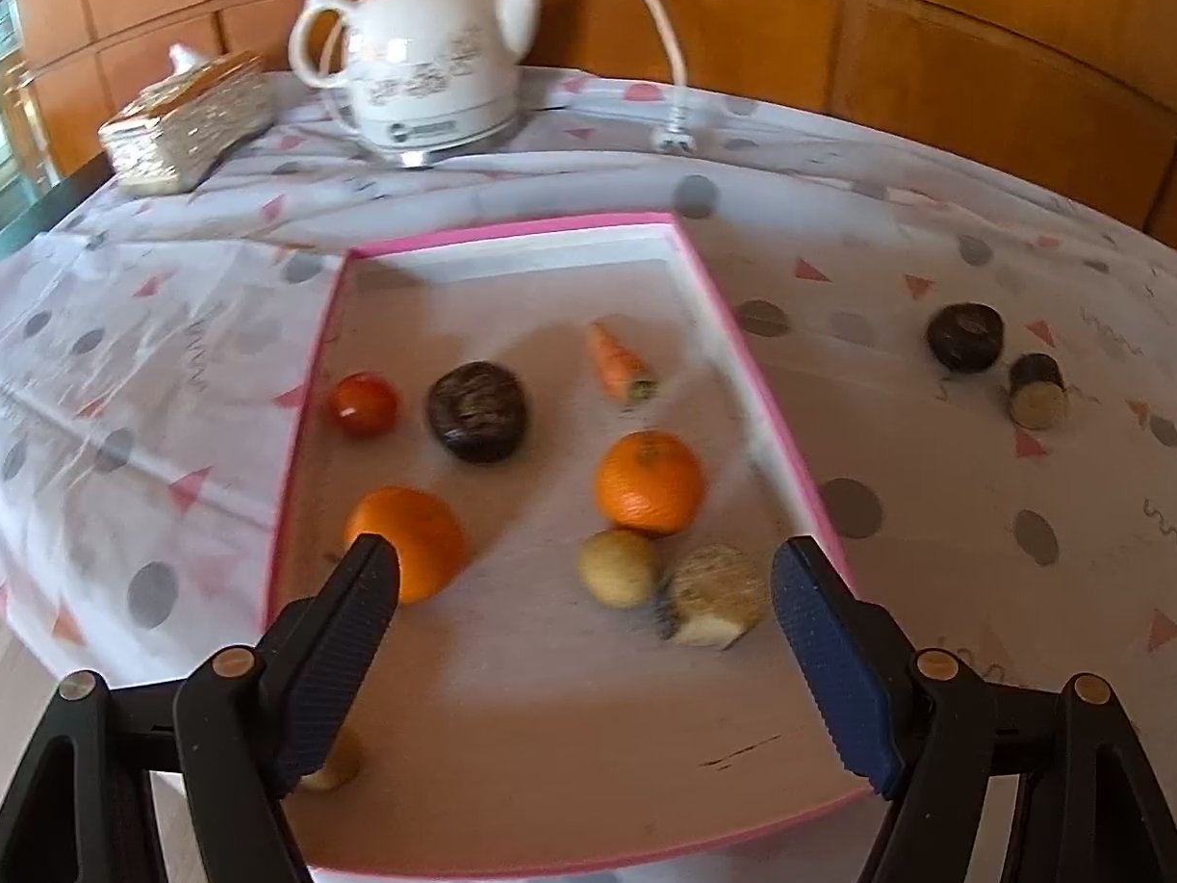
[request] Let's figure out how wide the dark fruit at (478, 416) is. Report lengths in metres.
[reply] 0.041 m
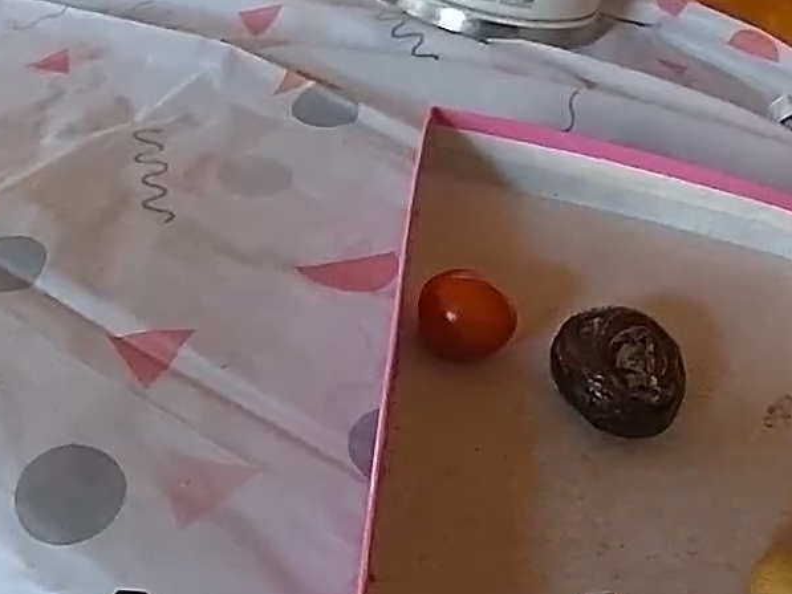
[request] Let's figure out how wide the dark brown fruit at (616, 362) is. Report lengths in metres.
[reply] 0.045 m
